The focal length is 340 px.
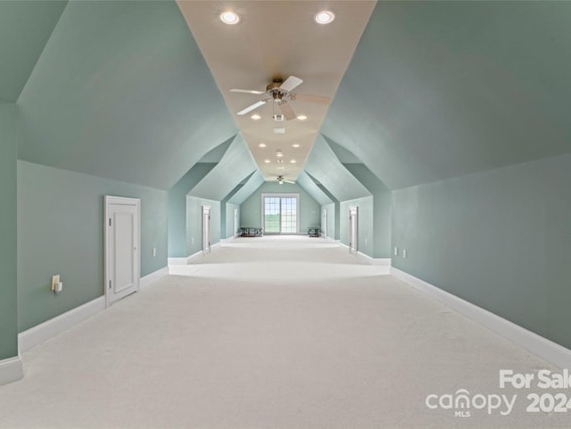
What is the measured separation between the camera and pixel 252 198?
20449mm

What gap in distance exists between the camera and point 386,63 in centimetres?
360

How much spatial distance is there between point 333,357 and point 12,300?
263 cm

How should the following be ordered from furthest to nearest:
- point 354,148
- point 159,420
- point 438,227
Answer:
point 354,148 > point 438,227 > point 159,420

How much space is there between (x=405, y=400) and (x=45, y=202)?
375 cm

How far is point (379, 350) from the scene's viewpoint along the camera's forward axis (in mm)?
3179

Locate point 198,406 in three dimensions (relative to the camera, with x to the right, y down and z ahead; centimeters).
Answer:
(-58, 126, 224)

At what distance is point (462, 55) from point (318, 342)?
2.85m

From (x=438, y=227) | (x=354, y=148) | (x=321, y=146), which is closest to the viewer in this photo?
(x=438, y=227)

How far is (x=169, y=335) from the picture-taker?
11.7 feet

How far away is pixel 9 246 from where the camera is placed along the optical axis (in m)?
2.59

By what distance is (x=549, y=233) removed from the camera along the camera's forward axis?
119 inches

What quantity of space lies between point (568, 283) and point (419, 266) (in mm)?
3160

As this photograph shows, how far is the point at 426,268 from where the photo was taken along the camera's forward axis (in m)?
5.65

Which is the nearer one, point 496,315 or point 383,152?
point 496,315

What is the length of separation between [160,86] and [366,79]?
2.45m

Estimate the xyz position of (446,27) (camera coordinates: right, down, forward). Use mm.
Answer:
(1259, -1464, 2687)

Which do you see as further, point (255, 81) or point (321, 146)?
point (321, 146)

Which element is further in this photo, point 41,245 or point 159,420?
point 41,245

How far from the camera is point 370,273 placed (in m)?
7.50

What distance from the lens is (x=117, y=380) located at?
8.40ft

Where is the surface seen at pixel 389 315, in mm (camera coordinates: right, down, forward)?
(1309, 1273, 4295)

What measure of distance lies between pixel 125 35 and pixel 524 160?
383cm
